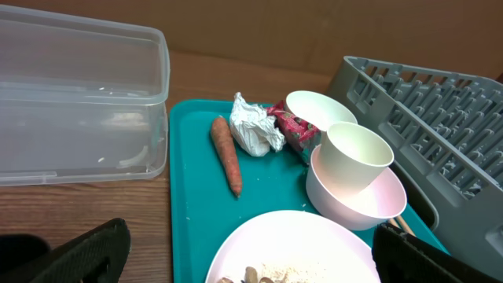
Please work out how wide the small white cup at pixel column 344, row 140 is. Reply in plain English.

It measures about 85 mm.

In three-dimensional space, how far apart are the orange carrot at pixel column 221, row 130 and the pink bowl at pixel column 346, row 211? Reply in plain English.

It's about 182 mm.

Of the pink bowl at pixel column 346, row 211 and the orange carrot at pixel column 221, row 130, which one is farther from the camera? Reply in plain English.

The orange carrot, by depth.

